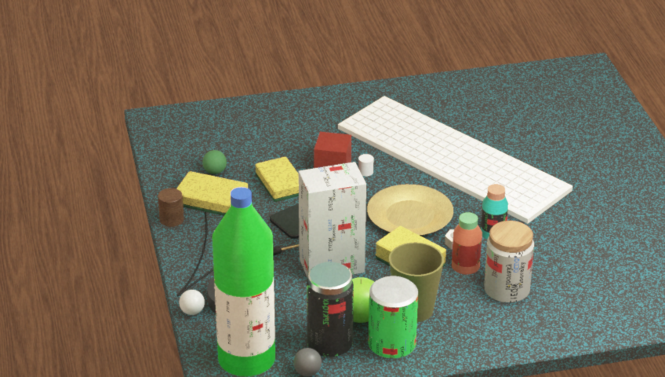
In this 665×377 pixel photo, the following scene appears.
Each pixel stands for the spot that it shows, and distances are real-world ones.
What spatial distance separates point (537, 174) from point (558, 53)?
2.03 metres

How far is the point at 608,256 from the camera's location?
9.229 feet

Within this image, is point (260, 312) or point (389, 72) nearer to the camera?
point (260, 312)

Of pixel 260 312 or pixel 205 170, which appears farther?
pixel 205 170

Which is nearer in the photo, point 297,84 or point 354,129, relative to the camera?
point 354,129

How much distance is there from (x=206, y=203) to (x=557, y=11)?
248.7cm

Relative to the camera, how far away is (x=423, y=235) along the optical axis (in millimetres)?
2859

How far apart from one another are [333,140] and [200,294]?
1.484 ft

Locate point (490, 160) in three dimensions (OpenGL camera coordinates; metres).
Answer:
(0.281, 0.050, -3.010)

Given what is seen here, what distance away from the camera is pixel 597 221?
2.89 metres

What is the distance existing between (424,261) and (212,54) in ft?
7.75

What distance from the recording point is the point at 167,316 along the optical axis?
13.027 feet

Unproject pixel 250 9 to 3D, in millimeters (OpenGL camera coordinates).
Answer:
(-250, 543, -5151)

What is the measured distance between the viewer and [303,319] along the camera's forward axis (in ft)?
8.79

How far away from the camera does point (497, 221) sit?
282.4 cm

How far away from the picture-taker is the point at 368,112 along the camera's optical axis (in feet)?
10.29

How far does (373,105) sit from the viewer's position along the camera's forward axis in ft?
10.35
